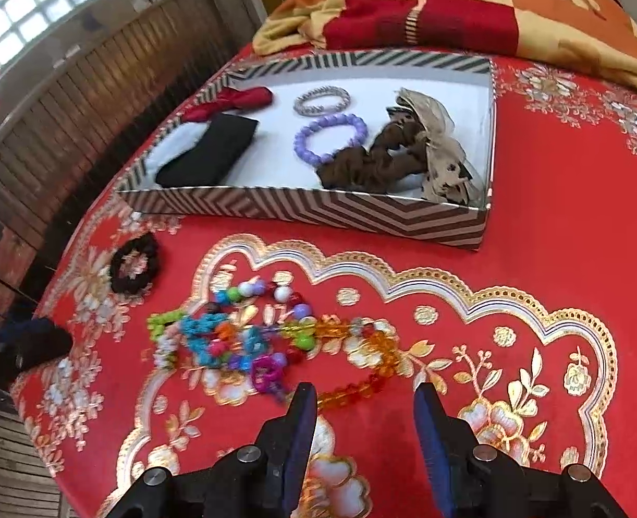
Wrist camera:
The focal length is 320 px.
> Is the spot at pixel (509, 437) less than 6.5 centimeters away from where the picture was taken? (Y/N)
N
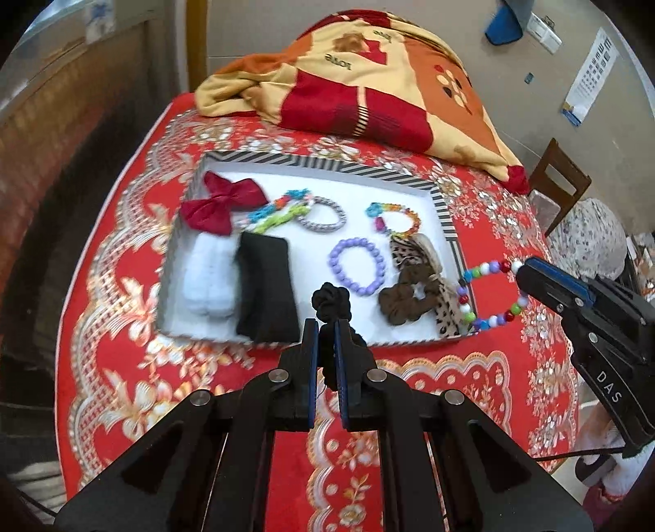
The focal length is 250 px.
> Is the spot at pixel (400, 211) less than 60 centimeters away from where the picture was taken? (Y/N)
Y
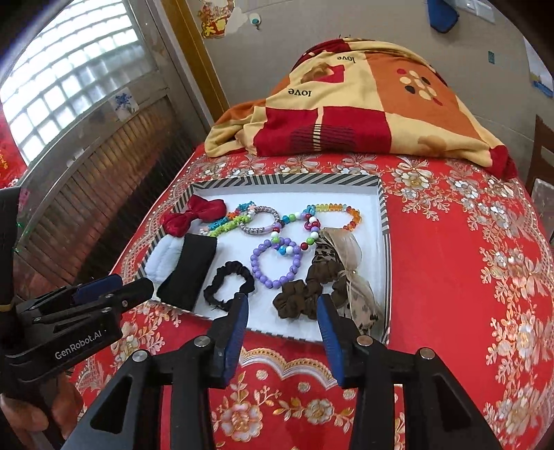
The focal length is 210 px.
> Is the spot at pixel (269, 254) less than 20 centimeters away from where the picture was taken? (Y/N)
N
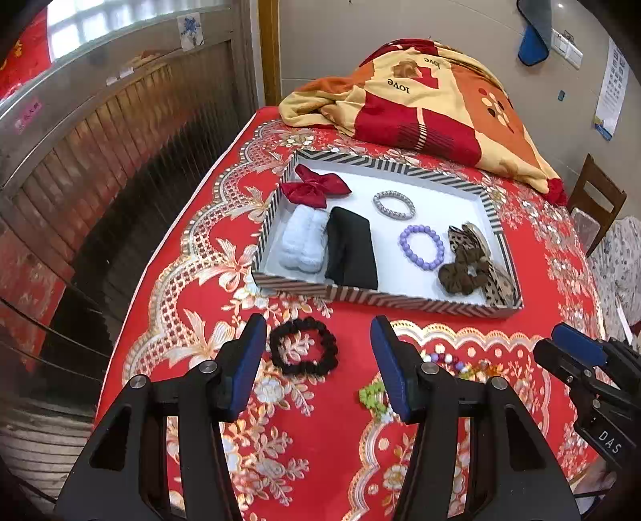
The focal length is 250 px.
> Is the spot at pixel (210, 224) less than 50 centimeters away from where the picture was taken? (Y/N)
Y
